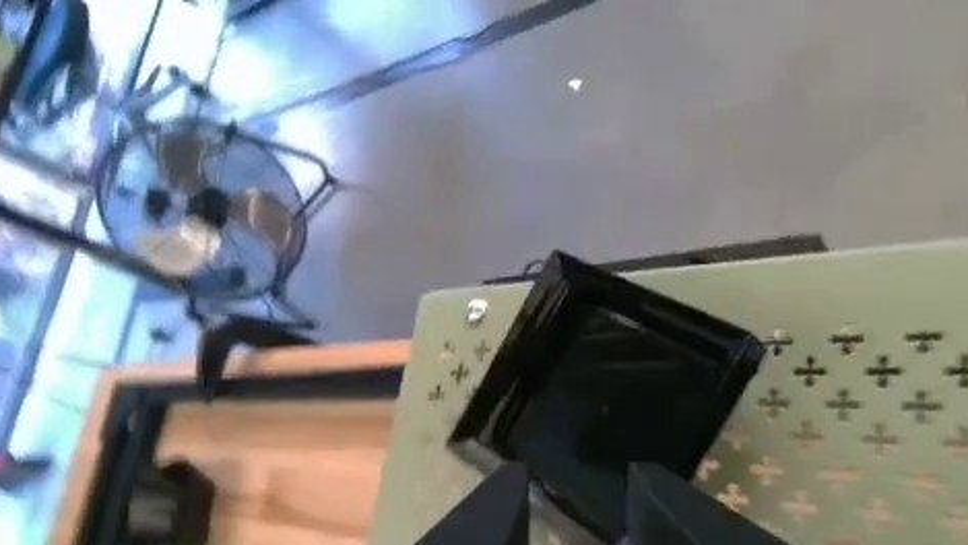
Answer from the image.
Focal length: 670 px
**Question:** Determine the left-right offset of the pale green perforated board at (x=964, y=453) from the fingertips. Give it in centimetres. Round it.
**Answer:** Right 8cm

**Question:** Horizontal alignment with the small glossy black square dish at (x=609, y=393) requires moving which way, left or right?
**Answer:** Right

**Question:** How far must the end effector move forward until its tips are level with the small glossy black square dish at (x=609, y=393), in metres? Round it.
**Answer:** 0.06m

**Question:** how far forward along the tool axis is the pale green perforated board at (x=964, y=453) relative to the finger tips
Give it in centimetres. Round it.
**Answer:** 3cm

